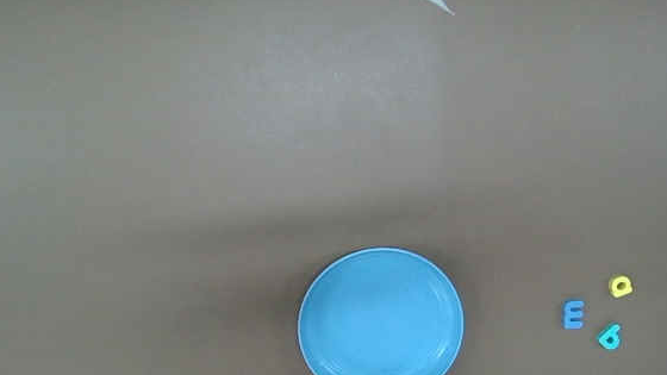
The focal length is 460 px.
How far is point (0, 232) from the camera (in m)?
0.540
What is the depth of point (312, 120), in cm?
53.0
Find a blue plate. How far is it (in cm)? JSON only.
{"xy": [381, 311], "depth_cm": 56.5}
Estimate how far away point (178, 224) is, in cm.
54.5
